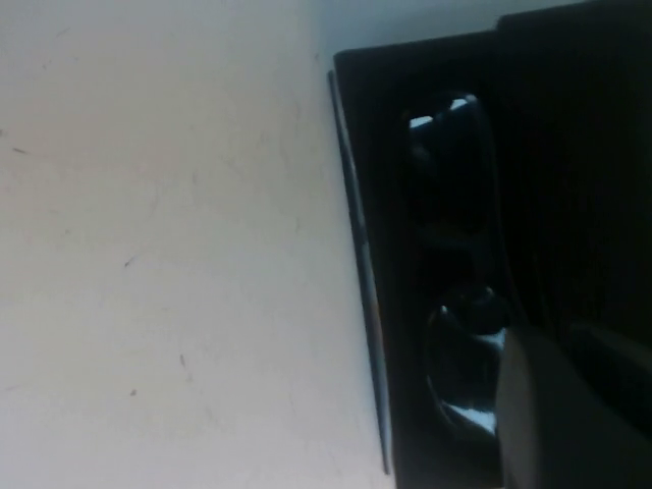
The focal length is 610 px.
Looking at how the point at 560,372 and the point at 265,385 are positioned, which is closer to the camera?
the point at 560,372

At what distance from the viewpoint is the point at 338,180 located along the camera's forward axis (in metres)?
0.268

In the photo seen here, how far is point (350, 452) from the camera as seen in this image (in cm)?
26.1

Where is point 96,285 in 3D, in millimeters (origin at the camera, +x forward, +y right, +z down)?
(266, -95, 15)

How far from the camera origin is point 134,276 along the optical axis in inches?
10.47

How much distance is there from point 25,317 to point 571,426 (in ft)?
0.837

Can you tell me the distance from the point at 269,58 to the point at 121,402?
0.162 m

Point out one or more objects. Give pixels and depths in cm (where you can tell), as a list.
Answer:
- glasses (459, 296)
- case (569, 154): 23.4 cm

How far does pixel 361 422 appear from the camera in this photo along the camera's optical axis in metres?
0.262

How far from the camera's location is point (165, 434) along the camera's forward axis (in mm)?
263

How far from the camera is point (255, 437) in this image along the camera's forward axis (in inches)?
10.33

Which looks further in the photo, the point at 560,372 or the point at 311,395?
the point at 311,395

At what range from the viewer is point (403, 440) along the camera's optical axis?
0.232 m

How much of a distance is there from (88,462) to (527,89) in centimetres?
23.6

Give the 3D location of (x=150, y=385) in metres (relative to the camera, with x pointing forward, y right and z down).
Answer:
(0.263, -0.071, 0.057)

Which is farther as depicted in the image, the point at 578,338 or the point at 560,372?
the point at 578,338

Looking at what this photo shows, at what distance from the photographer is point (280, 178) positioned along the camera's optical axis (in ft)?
0.881

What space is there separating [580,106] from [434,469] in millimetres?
147
